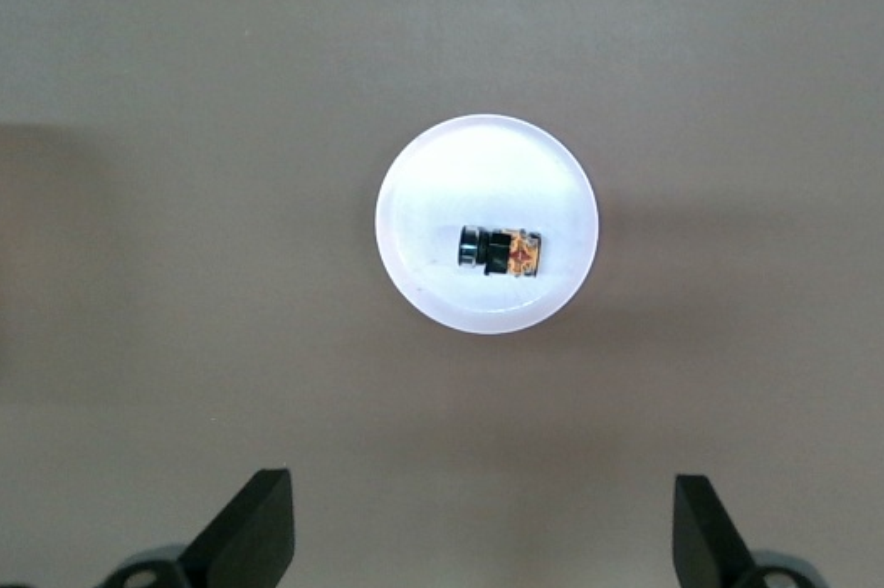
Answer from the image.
Cam view up-or-down from the tool axis for the white plate @ (491, 172) ... Up.
the white plate @ (491, 172) depth estimate ... 536 millimeters.
